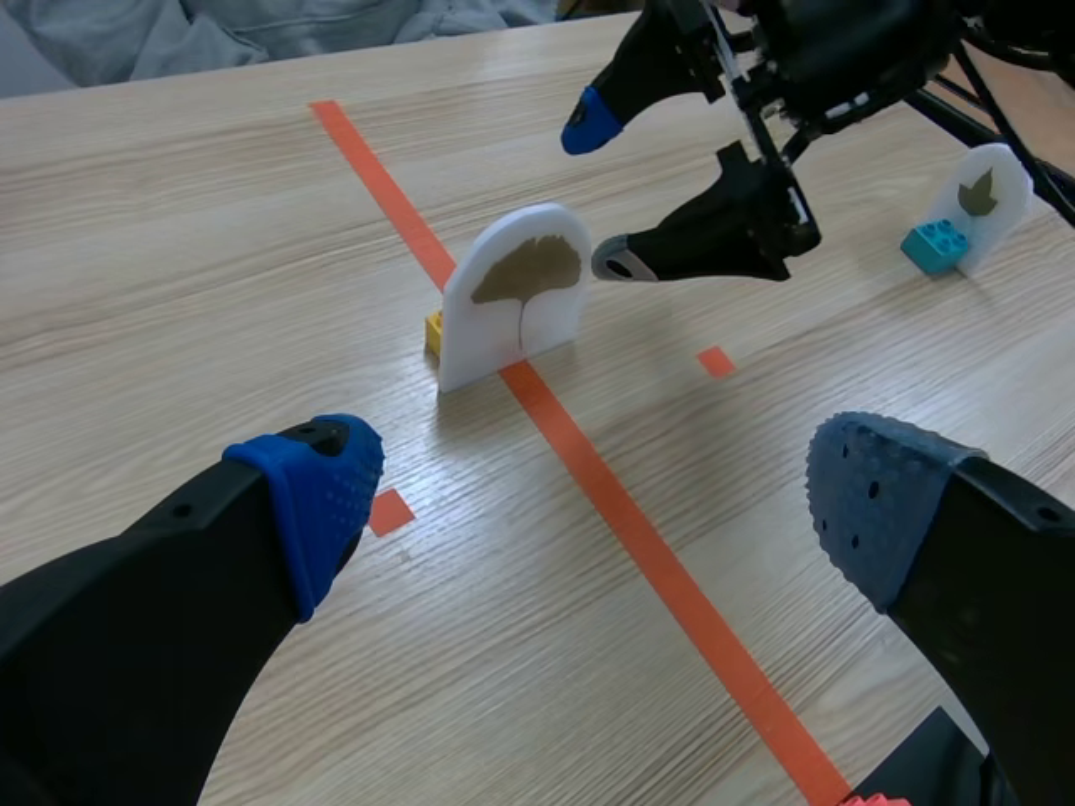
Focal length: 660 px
Width of the small blue brick please. Answer in a sentence.
The span of the small blue brick from edge to edge is 4.1cm.
Measure the small blue brick seen at column 934, row 244 to the white ginkgo card seen at column 516, row 289, straight line. Answer in a sentence.
Taking depth into account, the small blue brick seen at column 934, row 244 and the white ginkgo card seen at column 516, row 289 are 34.4cm apart.
Give me the range from the camera to the small blue brick. Answer in a sentence.
The range from the camera to the small blue brick is 48.2cm.
